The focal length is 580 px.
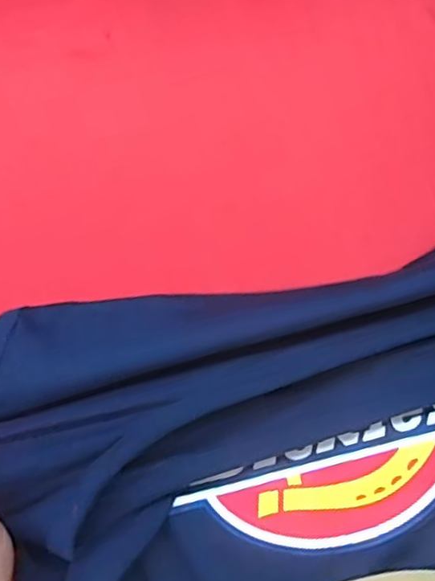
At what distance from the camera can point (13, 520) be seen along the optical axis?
0.342 meters

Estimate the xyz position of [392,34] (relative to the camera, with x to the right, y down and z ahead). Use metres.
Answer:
(0.141, -0.205, 0.440)

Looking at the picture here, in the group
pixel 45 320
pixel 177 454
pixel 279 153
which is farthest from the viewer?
pixel 279 153

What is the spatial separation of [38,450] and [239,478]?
0.127 m

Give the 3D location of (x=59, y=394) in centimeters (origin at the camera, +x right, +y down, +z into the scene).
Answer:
(-8.7, 5.7, 33.6)

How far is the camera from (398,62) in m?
0.433

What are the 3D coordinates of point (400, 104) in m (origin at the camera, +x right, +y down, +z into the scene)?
(0.139, -0.142, 0.423)

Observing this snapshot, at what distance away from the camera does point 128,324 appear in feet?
1.147

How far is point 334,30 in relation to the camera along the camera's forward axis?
441 mm

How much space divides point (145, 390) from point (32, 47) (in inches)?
11.26

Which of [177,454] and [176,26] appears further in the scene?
[176,26]

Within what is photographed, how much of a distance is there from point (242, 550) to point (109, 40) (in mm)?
377

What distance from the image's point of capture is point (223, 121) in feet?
1.408

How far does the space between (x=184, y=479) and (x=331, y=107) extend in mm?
282

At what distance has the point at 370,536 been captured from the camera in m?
0.377

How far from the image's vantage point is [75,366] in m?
0.338

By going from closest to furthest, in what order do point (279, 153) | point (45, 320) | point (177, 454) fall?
point (45, 320), point (177, 454), point (279, 153)

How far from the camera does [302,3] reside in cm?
44.7

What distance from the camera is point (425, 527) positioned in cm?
37.8

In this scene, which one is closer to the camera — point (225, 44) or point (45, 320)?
point (45, 320)

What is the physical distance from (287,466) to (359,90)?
277 millimetres

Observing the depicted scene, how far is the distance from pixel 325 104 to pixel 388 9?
0.103 metres

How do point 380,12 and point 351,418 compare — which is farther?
point 380,12
